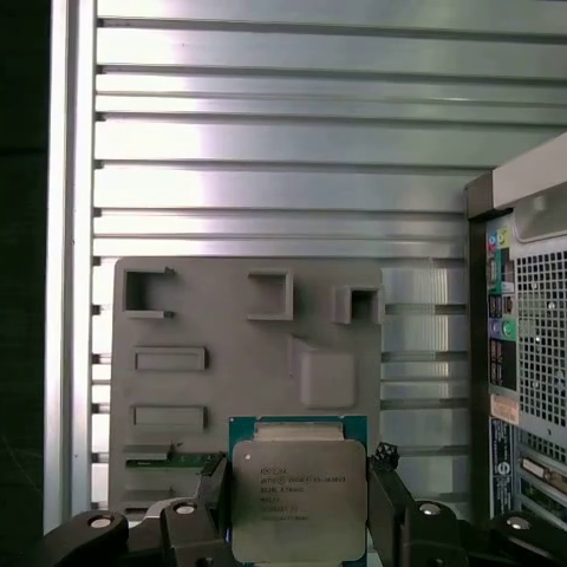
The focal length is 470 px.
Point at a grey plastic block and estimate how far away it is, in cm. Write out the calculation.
Position in the image: (164, 359)
Edge pixels: (136, 359), (204, 359)
Apparent size = 204 - 136 = 68 px
Physical size ~ 5.3 cm
Distance = focal length * physical size / apparent size = 470 * 5.3 / 68 = 36.6 cm
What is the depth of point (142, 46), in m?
0.390
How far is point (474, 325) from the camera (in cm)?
38.1
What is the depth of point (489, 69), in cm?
40.4
